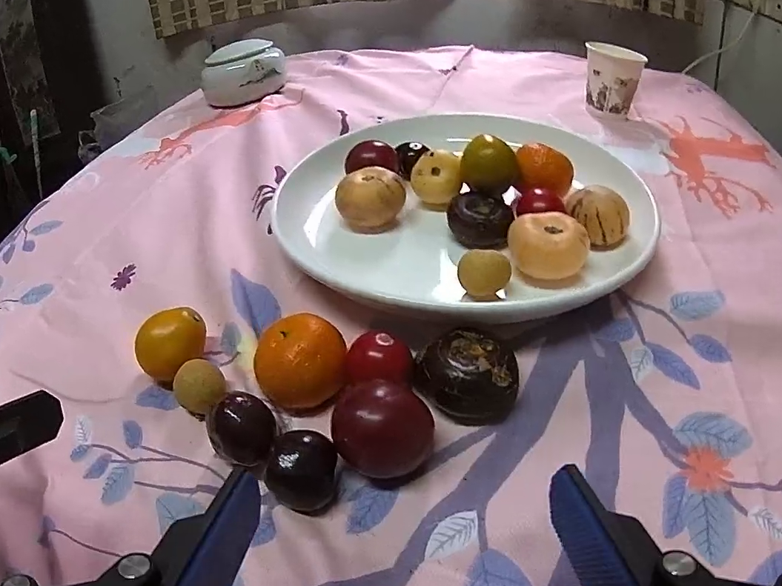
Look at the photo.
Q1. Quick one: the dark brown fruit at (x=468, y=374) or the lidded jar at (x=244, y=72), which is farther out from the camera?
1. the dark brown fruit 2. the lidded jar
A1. 2. the lidded jar

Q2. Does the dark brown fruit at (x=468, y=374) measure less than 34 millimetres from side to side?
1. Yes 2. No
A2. 2. No

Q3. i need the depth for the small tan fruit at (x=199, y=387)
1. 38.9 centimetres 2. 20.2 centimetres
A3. 2. 20.2 centimetres

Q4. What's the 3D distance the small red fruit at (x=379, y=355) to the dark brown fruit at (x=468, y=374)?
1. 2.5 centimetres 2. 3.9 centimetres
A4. 2. 3.9 centimetres

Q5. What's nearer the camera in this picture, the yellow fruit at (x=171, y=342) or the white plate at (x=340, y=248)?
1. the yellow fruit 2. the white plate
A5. 1. the yellow fruit

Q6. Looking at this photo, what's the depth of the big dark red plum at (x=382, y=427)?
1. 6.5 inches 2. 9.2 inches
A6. 1. 6.5 inches

